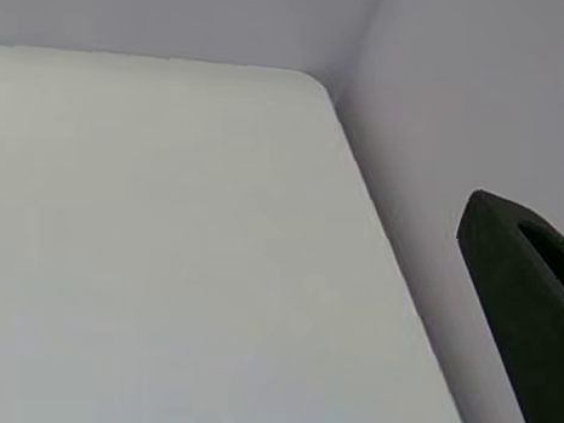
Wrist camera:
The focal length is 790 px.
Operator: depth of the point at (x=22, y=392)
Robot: 0.426 metres
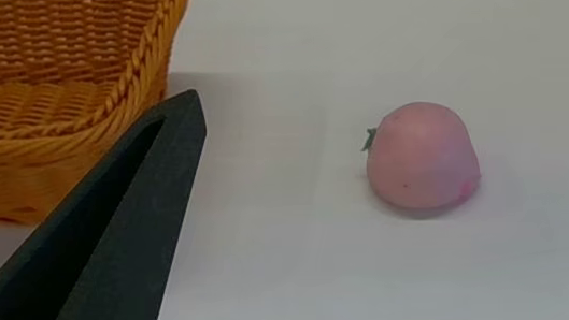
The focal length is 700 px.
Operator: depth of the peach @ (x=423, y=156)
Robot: 0.346 metres
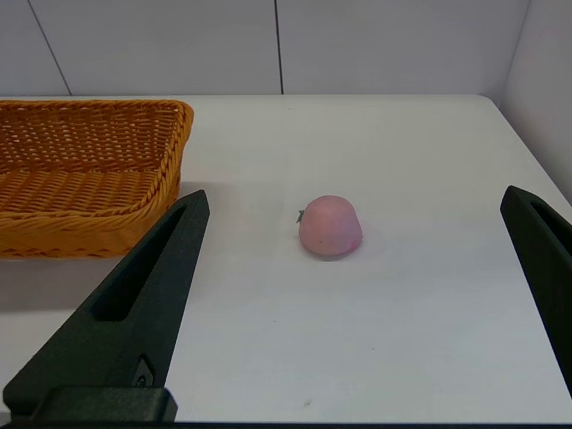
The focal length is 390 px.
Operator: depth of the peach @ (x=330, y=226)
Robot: 0.348 metres
